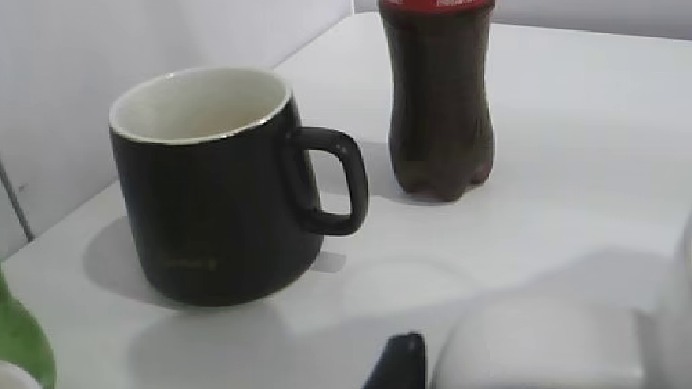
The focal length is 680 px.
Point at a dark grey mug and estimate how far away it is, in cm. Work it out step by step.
Pixel: (215, 186)
Edges: (127, 207), (360, 151)
Apparent span = √((360 − 127)² + (207 − 151)²) = 240 px
Real span ≈ 10.7 cm
Distance from the camera = focal length × real span / apparent span = 680 × 10.7 / 240 = 30.3 cm
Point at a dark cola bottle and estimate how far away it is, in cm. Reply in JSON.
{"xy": [436, 49], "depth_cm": 34.5}
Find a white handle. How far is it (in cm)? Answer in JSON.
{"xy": [540, 344], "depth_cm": 8.9}
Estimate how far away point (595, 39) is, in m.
0.602
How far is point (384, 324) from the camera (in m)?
0.311
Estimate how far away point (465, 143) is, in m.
0.381
